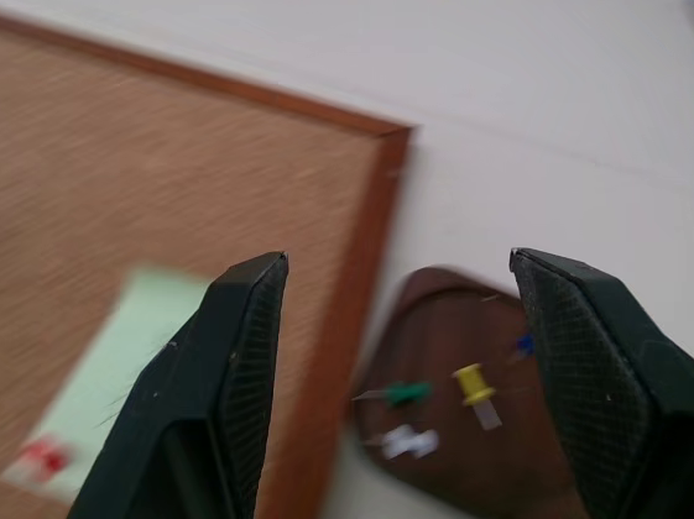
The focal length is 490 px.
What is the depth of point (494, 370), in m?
0.18
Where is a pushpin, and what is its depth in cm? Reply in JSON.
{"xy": [476, 392], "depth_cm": 17.4}
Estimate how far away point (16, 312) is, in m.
0.17
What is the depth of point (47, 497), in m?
0.13
